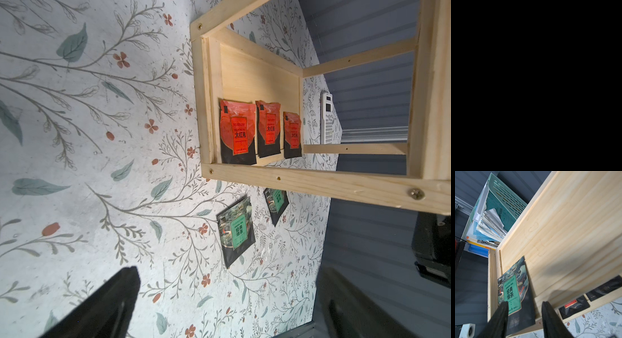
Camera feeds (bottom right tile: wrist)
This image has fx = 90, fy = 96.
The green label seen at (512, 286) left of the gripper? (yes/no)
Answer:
Yes
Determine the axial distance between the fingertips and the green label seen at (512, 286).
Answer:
1.9 inches
